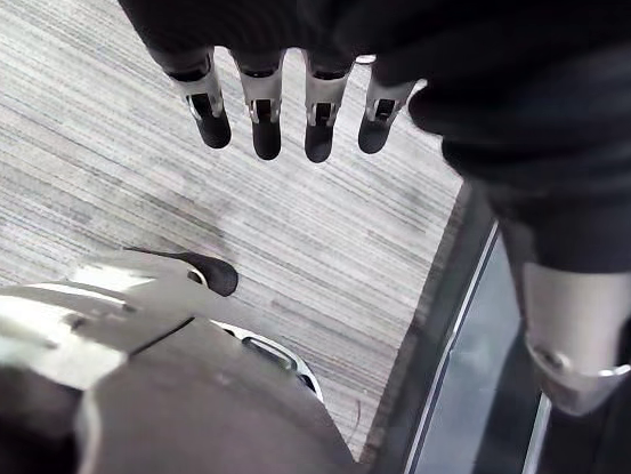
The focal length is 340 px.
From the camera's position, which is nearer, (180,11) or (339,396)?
(180,11)

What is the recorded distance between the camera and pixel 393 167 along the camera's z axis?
0.668 meters

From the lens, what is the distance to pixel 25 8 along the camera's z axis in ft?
1.711

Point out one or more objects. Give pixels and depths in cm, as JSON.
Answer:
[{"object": "floor", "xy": [70, 146], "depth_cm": 52.2}]

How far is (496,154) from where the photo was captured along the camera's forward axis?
62 mm

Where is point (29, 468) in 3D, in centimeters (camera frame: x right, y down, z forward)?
(-6.5, 5.3, 7.7)

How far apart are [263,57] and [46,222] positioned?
549 millimetres

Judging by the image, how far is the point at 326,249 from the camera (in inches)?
24.27

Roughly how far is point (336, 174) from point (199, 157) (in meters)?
0.240

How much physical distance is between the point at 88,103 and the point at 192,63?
0.562m

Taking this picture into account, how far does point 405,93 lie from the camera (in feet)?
0.422

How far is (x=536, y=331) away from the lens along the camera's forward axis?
8.3cm

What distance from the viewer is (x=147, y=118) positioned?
55.7 cm

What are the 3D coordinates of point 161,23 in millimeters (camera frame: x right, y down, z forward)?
(-35, -48, 78)

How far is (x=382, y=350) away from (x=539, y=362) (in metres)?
0.566

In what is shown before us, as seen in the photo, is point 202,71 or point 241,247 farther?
point 241,247

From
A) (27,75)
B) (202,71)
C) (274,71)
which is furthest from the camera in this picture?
(27,75)

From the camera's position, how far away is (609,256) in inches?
2.47
